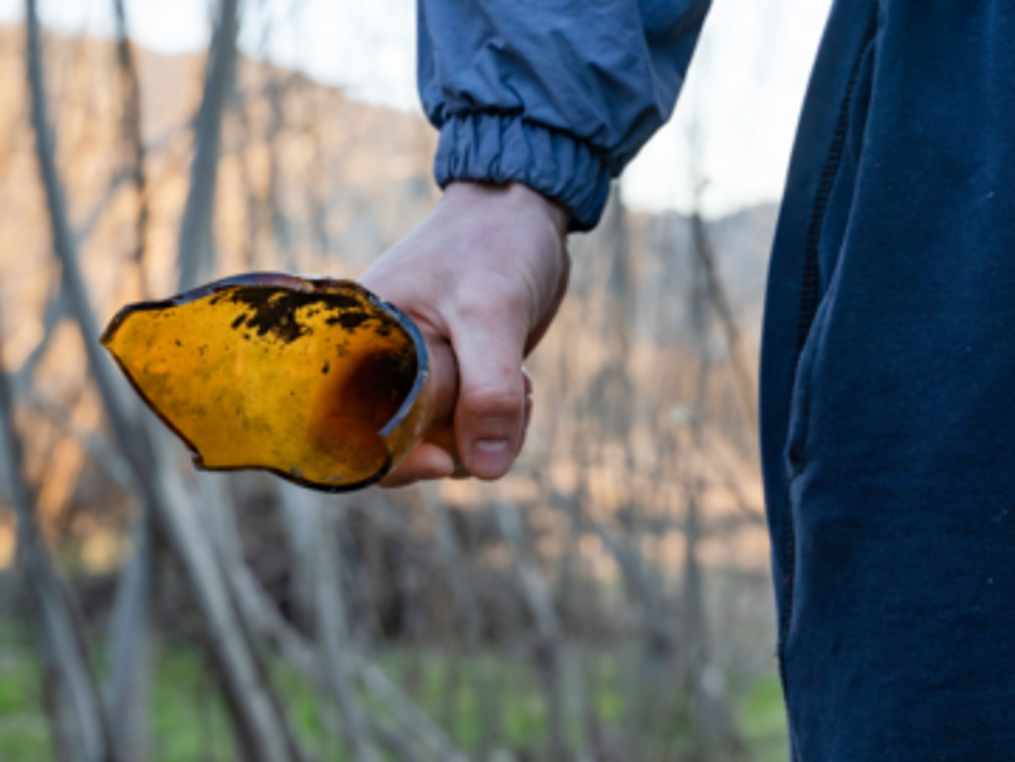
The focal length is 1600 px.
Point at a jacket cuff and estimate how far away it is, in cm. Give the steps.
Location: (525, 162)
Edge pixels: (441, 134), (607, 190)
Span in the image = sqrt((607 - 441)**2 + (190 - 134)**2) = 175 px
Actual span ~ 7.9 cm
Depth = focal length * actual span / span in the image = 1600 * 7.9 / 175 = 72.2 cm
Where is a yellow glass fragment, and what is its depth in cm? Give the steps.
Location: (280, 376)
Edge pixels: (102, 340), (429, 407)
Span in the image = sqrt((429 - 102)**2 + (407 - 340)**2) = 334 px
Actual span ~ 13.7 cm
Depth = focal length * actual span / span in the image = 1600 * 13.7 / 334 = 65.6 cm
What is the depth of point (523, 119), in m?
0.721
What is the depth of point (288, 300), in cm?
64.5
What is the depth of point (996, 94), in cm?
62.6
